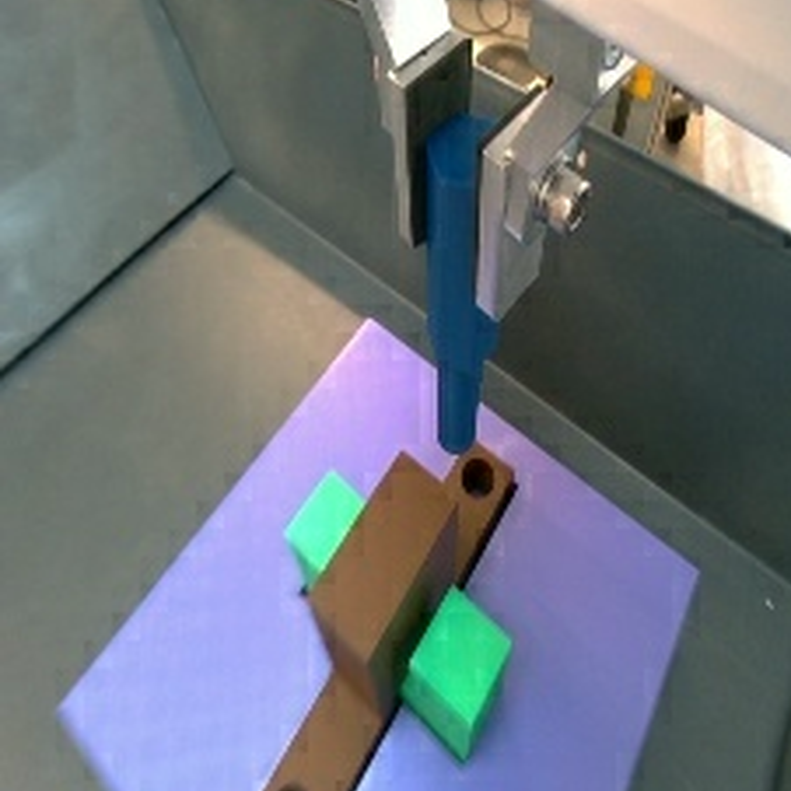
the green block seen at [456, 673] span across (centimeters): 3.4
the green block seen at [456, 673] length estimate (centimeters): 5.3
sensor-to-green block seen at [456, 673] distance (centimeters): 21.3
